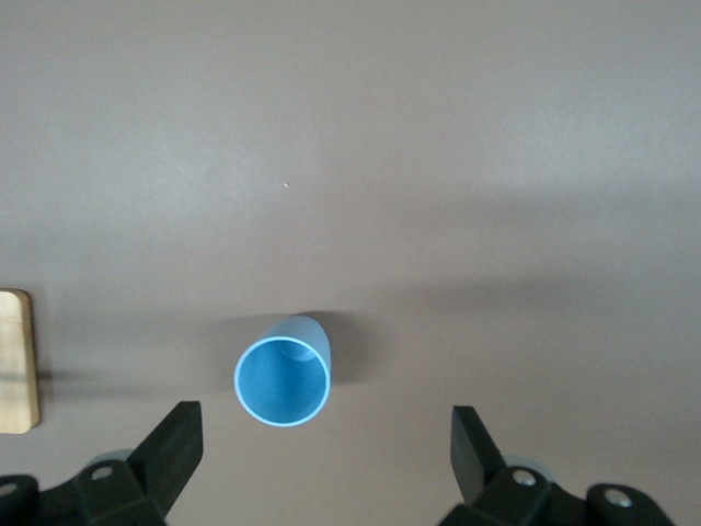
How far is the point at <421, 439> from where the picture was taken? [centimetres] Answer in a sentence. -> The camera is separated from the point at <421, 439> by 46.9 centimetres.
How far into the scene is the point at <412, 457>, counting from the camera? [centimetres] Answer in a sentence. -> The point at <412, 457> has a depth from the camera of 47.3 centimetres.
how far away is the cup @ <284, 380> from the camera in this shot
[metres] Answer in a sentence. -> Measured from the camera, the cup @ <284, 380> is 0.421 metres away.
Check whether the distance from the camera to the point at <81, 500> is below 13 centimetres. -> Yes.
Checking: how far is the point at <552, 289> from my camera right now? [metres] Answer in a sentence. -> Relative to the camera, the point at <552, 289> sits at a depth of 0.438 metres.
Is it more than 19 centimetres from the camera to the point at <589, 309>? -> Yes.
